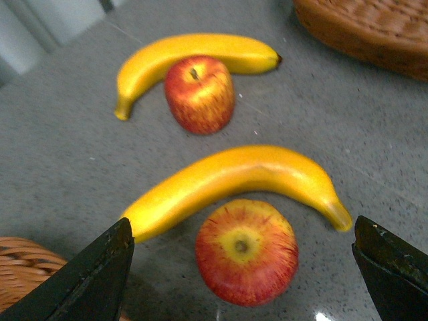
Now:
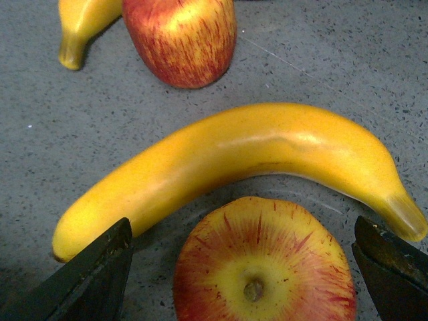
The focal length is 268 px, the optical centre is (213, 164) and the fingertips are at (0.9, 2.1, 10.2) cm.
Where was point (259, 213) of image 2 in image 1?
[244, 205]
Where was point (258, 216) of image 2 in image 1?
[243, 206]
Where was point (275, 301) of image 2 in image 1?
[251, 250]
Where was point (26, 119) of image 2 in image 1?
[89, 153]
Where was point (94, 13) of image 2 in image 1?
[140, 85]
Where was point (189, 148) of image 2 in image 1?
[204, 172]
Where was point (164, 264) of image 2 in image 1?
[185, 250]
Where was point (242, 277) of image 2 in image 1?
[234, 239]
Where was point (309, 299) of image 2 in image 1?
[269, 248]
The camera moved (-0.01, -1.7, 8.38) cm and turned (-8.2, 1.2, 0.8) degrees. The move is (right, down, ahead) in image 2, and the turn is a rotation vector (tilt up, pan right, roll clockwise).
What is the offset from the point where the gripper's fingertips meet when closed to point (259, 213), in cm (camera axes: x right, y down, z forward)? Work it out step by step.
In image 1: (244, 205)
Lens distortion: small
With the camera's turn undone = (244, 205) rotated by (8.2, -1.2, -0.8) degrees = (238, 166)
Parallax in y = 166 - 213 = -47 px
Pixels from centre = 166 - 164 = 2 px
Depth = (focal length * move down - pixels from centre * move ahead) / parallax = (268 * (-1.7) - 2 * 8.38) / (-47) = (-455.6 - 16.76) / (-47) = -472.36 / (-47) = 10.1 cm
Right of the camera = (x - centre x) * depth / focal length = (259 - 213) * 10.1 / 268 = 1.7 cm
Down from the camera = (y - centre y) * depth / focal length = (213 - 164) * 10.1 / 268 = 1.8 cm
From the fingertips = (right, down, depth) - fingertips = (1.7, 1.8, 10.1) - (0.9, 2.1, 10.2) = (0.8, -0.3, -0.1) cm
Would closing now pinch that exact spot? yes
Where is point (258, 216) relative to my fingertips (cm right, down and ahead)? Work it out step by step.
In image 1: (243, 206)
Lens distortion: small
With the camera's turn undone = (243, 206) rotated by (8.2, -1.2, -0.8) degrees = (237, 167)
Parallax in y = 167 - 216 = -49 px
Pixels from centre = 167 - 164 = 3 px
Depth = (focal length * move down - pixels from centre * move ahead) / parallax = (268 * (-1.7) - 3 * 8.38) / (-49) = (-455.6 - 25.14) / (-49) = -480.74 / (-49) = 9.8 cm
Right of the camera = (x - centre x) * depth / focal length = (258 - 213) * 9.8 / 268 = 1.6 cm
Down from the camera = (y - centre y) * depth / focal length = (216 - 164) * 9.8 / 268 = 1.9 cm
From the fingertips = (right, down, depth) - fingertips = (1.6, 1.9, 9.8) - (0.9, 2.1, 10.2) = (0.7, -0.2, -0.4) cm
Would closing now pinch that exact spot? yes
